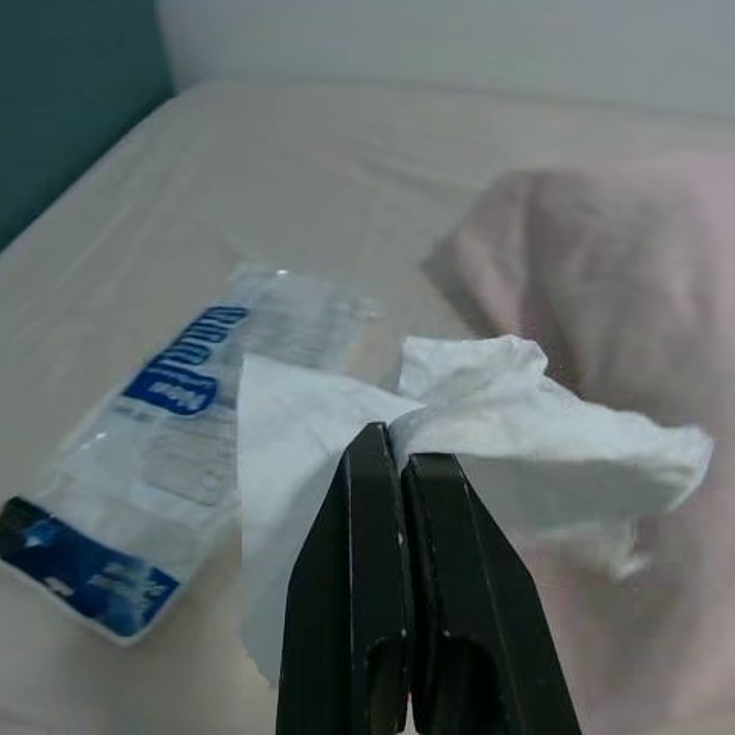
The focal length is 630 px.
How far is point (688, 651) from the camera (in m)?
0.254
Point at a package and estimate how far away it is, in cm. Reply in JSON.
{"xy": [117, 527], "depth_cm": 42.3}
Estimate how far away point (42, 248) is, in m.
0.680
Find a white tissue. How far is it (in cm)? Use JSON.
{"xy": [562, 467], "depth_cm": 10.5}
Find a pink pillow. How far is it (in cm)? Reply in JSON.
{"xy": [668, 282], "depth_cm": 35.5}
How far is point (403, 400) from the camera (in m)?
0.121
